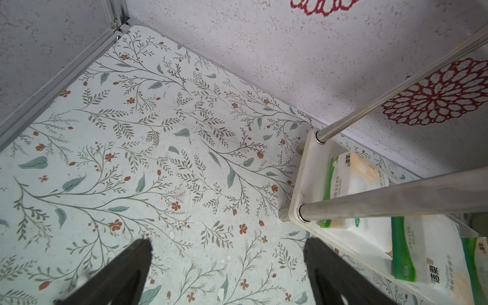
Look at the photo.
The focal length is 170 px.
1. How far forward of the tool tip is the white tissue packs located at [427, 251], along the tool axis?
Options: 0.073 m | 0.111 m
0.111 m
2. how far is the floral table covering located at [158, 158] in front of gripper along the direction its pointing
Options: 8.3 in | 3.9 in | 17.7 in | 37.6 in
8.3 in
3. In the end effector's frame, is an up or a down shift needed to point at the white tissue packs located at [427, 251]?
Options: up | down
down
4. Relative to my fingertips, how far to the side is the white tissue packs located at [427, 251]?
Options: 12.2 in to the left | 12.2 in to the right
12.2 in to the right
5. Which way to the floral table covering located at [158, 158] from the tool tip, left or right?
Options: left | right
left
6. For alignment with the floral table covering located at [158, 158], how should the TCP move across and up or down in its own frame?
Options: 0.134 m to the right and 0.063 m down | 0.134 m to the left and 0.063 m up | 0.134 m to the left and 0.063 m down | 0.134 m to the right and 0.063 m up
0.134 m to the left and 0.063 m down
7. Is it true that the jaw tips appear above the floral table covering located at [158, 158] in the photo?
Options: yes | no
no
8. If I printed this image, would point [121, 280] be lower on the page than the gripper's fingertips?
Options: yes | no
yes
